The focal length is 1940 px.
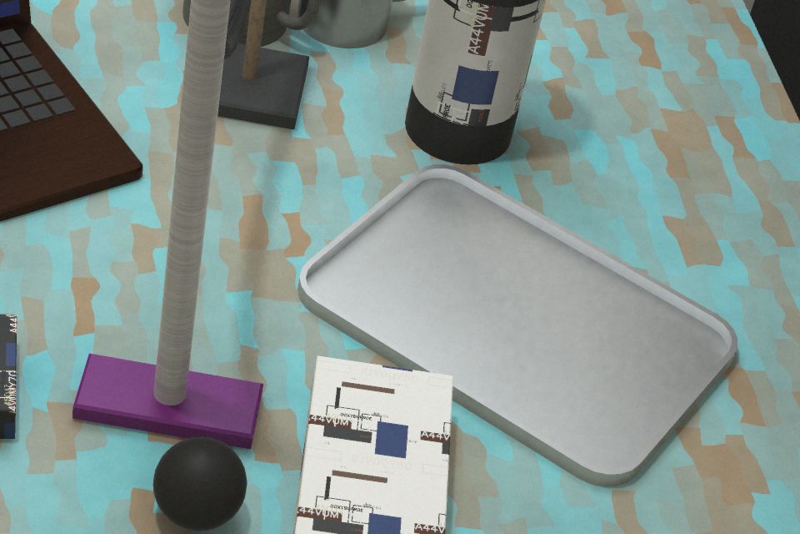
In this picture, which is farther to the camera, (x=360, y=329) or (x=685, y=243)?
(x=685, y=243)

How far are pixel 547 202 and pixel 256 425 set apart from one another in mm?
342

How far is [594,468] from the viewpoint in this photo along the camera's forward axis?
131.9 centimetres

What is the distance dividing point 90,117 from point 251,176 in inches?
5.24

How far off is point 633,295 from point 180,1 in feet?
1.56

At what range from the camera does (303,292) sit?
140.3cm

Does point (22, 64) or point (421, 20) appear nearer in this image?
point (22, 64)

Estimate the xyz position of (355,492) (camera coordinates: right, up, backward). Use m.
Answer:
(-0.028, -0.144, -1.237)

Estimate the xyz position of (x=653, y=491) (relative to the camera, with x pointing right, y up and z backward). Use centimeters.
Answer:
(17.4, -15.4, -132.9)

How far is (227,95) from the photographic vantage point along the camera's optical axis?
5.070 ft

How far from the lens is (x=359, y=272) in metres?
1.44

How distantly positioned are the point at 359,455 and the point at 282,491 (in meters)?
0.06

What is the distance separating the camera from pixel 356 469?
125.1 centimetres

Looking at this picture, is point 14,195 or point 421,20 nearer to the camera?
point 14,195

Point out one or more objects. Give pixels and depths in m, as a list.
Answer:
- ball (200, 484): 1.206 m

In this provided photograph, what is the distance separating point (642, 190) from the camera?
156.2 centimetres

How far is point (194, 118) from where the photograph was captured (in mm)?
1130

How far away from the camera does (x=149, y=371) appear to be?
1319 mm
